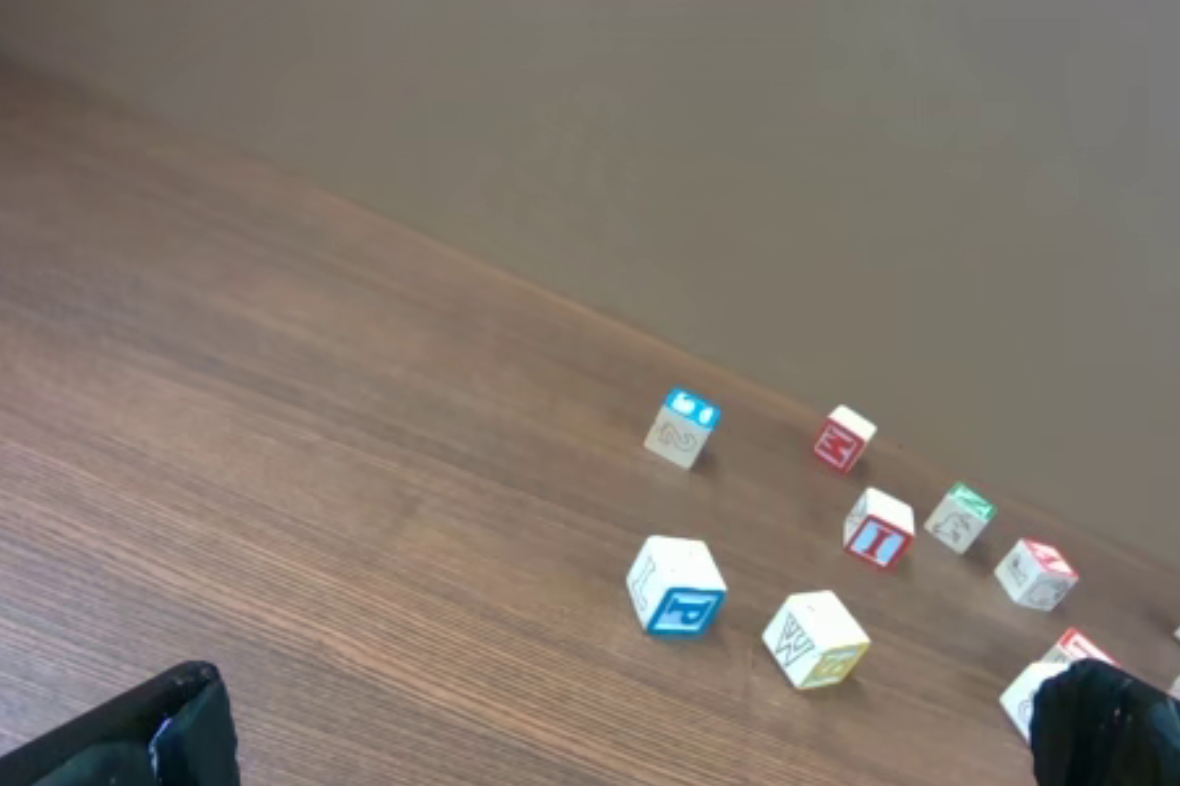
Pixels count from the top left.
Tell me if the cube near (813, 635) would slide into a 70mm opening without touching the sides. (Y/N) Y
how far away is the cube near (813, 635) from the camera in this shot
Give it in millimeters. Looks like 367mm.
